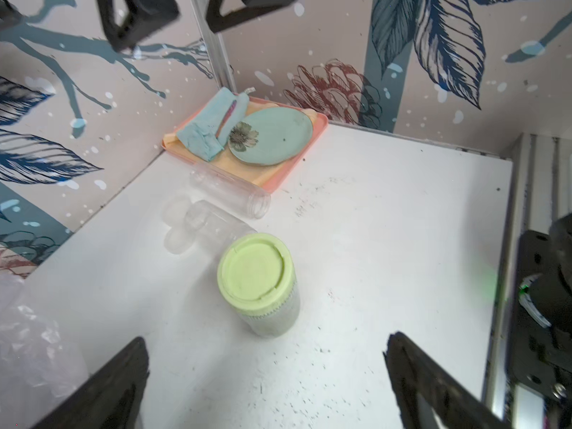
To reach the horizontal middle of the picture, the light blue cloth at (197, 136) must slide right.
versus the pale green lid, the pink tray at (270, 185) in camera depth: farther
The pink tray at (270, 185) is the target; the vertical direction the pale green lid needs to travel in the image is up.
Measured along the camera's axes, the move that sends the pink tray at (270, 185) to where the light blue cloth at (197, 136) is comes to 18cm to the left, 13cm up and 12cm forward.
